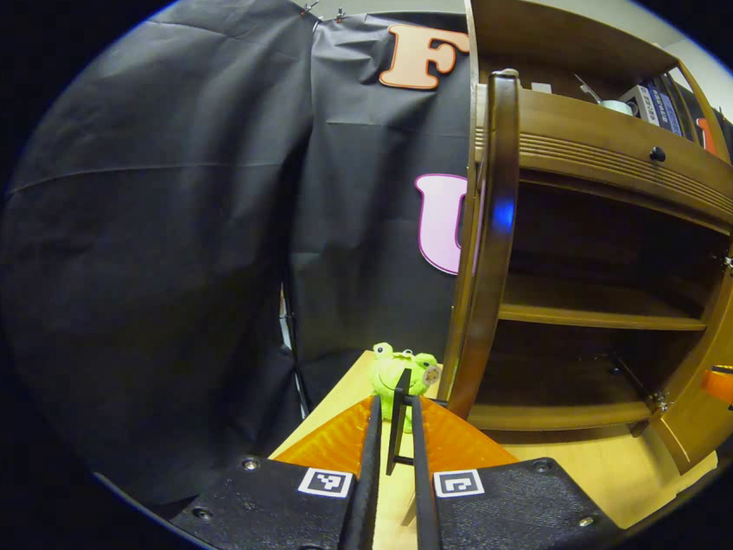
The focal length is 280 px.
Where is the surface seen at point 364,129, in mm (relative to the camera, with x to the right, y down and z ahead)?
(-16, -391, 574)

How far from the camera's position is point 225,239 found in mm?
433

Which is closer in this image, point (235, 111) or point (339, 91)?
point (235, 111)

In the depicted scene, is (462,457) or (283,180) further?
(283,180)

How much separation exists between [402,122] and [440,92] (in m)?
0.161

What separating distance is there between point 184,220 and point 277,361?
470 mm

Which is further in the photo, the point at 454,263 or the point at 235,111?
the point at 454,263

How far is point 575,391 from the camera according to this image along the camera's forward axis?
487 mm

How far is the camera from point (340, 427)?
0.103 metres

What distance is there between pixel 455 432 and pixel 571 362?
0.780 metres

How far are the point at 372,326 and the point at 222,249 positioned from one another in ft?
1.539

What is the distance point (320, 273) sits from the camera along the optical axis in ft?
2.070

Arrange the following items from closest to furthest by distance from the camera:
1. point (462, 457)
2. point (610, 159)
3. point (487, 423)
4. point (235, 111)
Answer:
1. point (462, 457)
2. point (610, 159)
3. point (235, 111)
4. point (487, 423)

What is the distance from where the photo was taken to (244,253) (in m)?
0.478

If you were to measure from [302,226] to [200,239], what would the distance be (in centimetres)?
24.5

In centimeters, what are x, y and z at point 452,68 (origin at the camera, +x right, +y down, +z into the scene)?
(21.5, -66.2, 54.1)

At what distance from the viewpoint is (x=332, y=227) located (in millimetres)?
609

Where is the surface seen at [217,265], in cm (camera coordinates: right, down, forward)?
(-26.0, -1.9, 43.0)

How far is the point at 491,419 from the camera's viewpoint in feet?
1.506

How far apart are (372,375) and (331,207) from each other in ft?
1.371

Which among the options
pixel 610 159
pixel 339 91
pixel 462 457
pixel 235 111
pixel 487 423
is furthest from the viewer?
pixel 339 91

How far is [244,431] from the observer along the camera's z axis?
0.594 m

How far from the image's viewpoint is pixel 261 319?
23.07 inches
